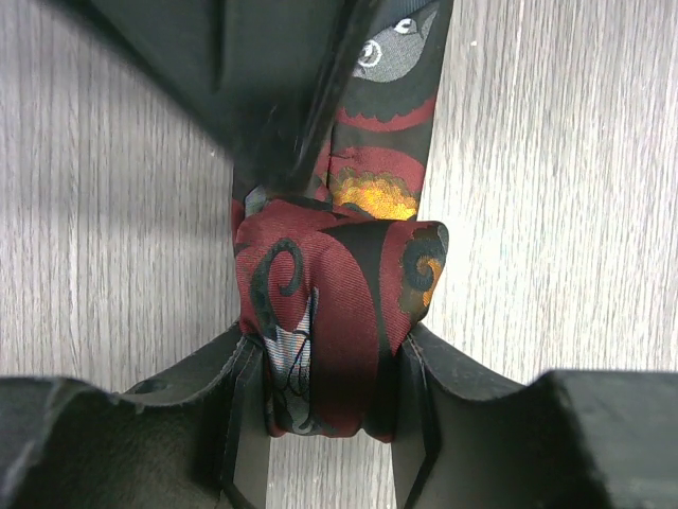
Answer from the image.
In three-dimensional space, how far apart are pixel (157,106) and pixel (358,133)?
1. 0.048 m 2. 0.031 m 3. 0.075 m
3
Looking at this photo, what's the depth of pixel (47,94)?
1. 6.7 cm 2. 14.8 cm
2
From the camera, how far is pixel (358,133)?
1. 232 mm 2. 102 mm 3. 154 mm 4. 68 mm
3
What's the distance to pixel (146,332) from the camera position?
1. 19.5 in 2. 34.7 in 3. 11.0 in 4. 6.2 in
4
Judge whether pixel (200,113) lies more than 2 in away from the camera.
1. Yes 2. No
1
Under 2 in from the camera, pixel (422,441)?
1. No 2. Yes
1
